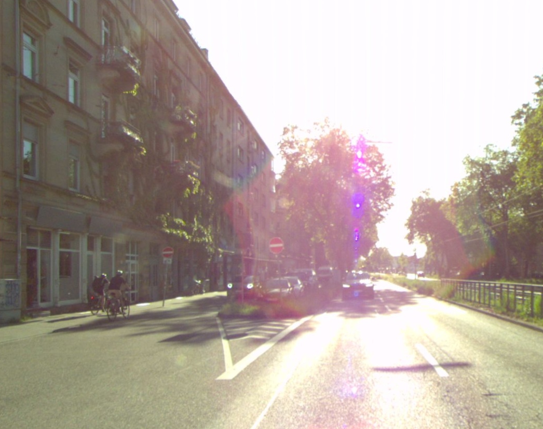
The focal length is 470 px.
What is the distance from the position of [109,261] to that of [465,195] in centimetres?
5231

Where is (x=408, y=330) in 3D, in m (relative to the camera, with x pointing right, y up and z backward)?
(3.81, -3.16, -12.28)

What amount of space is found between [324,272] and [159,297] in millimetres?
43250

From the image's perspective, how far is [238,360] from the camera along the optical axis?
9304 mm

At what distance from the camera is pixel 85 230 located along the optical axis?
72.5 ft

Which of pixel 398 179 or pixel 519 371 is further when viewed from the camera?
pixel 398 179

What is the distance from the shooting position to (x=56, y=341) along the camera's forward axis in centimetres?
1364

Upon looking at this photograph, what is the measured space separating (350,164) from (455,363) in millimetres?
44596

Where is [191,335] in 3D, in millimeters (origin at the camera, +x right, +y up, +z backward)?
(-2117, -3426, -13670)

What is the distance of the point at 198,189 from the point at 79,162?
1122cm

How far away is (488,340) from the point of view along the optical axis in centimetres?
987

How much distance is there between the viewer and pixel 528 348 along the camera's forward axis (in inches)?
340

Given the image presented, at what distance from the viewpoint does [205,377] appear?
798 cm

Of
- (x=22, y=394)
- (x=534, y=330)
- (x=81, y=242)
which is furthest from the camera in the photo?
(x=81, y=242)

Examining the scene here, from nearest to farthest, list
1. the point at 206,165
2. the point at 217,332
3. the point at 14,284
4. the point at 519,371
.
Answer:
the point at 519,371 < the point at 217,332 < the point at 14,284 < the point at 206,165

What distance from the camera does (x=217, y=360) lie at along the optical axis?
370 inches

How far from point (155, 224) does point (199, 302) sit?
5.10m

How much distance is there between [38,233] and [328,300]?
43.6ft

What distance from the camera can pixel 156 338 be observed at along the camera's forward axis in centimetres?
1336

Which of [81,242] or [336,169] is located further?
[336,169]

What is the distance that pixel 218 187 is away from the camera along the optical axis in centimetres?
4189

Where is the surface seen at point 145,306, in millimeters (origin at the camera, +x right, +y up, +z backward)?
(-6196, -4792, -25473)
